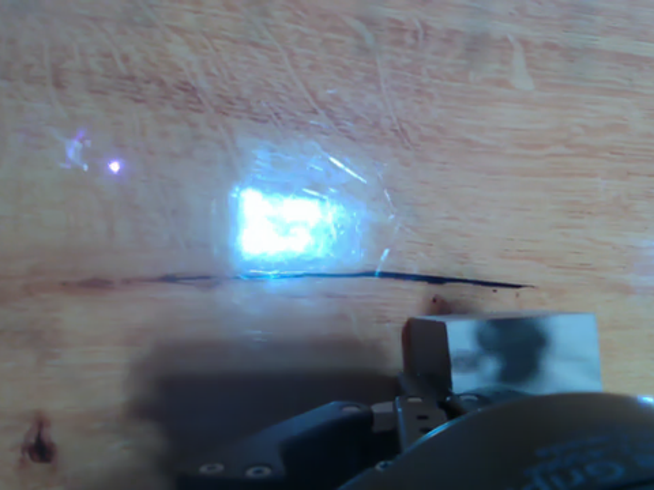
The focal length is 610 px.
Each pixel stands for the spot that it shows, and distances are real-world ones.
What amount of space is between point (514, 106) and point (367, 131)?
0.063m

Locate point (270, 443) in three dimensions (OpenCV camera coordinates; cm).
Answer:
(-1.1, 3.8, 11.8)

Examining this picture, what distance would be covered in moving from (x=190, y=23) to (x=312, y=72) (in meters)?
0.052

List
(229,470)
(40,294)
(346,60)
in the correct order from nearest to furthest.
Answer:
(229,470) → (40,294) → (346,60)

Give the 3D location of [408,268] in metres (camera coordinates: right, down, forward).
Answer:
(0.033, 0.010, 0.248)

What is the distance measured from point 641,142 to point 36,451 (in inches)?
10.66

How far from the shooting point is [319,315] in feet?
0.796

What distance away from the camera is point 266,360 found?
239 mm

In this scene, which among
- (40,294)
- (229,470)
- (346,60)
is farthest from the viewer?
(346,60)

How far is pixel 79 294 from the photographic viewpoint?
0.760 ft

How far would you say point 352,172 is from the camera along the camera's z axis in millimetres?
248

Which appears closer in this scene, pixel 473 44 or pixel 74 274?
pixel 74 274

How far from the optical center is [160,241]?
0.236m

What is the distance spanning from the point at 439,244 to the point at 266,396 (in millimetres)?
92

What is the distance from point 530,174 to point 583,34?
6.5cm

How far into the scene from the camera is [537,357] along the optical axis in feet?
0.585

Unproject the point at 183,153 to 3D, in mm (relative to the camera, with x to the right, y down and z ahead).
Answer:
(-56, -36, 240)

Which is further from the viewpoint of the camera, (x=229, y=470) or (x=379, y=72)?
(x=379, y=72)

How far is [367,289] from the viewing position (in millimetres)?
246

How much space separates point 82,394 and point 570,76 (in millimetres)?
234

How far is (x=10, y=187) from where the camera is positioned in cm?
23.1

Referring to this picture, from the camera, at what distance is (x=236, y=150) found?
0.242 meters

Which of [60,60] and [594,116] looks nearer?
[60,60]
